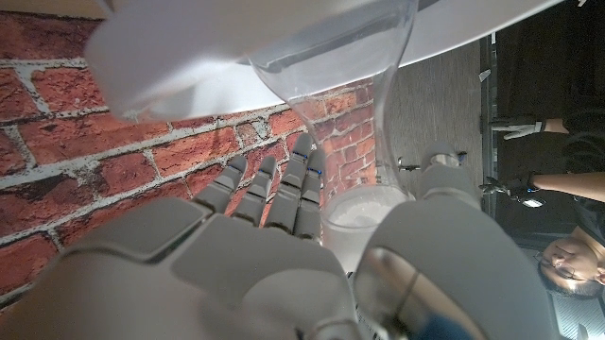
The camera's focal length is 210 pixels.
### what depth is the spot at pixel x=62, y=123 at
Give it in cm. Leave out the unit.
32

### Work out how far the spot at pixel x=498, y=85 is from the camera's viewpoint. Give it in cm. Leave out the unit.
144

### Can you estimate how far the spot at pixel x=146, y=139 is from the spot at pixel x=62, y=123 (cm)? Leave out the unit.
10

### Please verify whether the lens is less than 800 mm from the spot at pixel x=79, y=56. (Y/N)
Y

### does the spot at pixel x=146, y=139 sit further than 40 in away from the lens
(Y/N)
N

